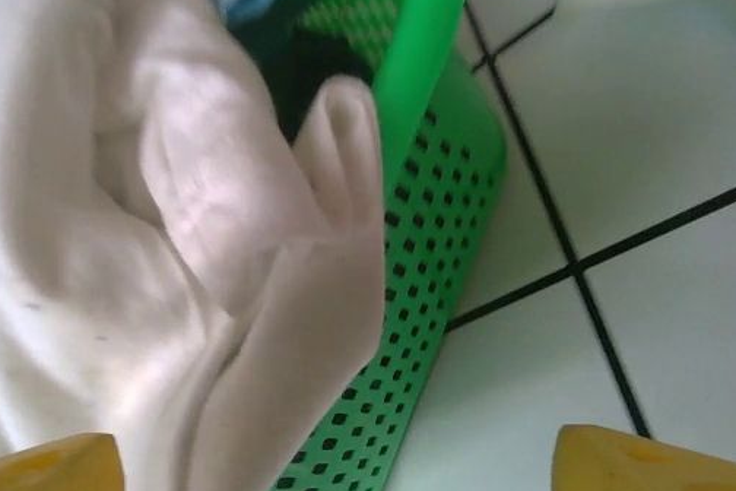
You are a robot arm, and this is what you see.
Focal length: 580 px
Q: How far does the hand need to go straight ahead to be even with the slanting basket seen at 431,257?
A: I'd say 87 mm.
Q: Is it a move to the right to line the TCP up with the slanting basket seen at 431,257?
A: Yes.
